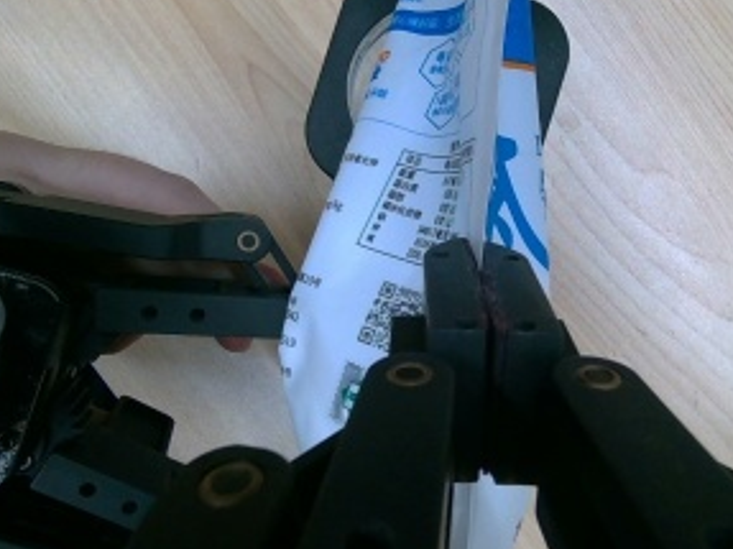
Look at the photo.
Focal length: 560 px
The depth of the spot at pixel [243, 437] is 26 centimetres.
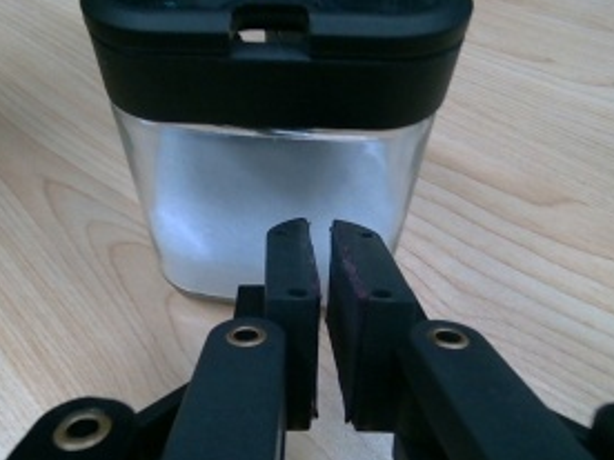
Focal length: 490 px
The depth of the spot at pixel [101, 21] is 9 centimetres.
